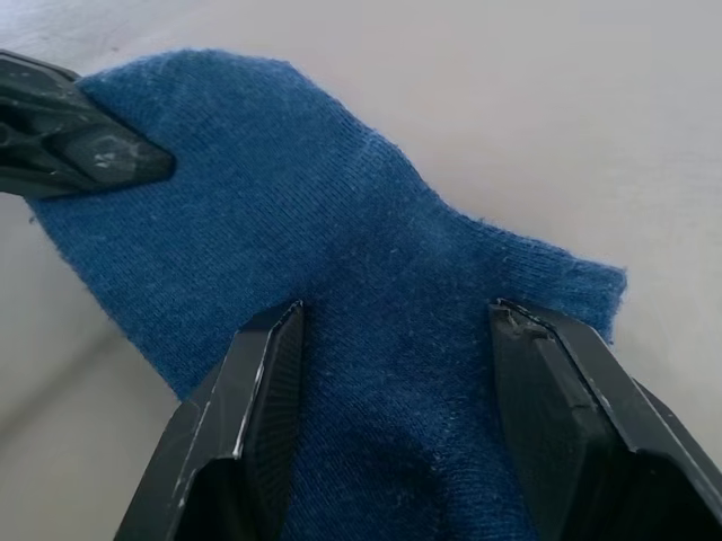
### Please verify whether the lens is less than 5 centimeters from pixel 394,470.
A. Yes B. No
B

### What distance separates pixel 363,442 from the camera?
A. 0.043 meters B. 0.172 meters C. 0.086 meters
C

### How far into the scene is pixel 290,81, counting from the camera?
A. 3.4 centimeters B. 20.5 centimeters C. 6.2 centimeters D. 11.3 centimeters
D

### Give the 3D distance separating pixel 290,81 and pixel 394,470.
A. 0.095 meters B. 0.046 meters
A

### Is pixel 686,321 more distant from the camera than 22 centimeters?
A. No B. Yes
A

